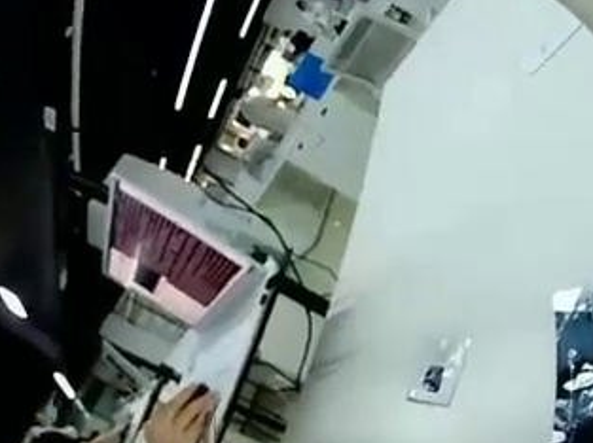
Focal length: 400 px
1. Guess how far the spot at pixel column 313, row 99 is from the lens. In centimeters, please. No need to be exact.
It's about 302 cm away.
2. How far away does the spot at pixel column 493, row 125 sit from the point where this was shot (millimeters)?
I'd say 450 mm.
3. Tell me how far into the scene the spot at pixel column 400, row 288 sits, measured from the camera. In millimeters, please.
472 mm or so.
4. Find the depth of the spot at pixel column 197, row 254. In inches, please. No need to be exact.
Approximately 22 in.
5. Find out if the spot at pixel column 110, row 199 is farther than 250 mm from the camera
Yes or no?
yes
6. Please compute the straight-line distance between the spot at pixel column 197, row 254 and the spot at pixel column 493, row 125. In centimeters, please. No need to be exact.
It's about 44 cm.
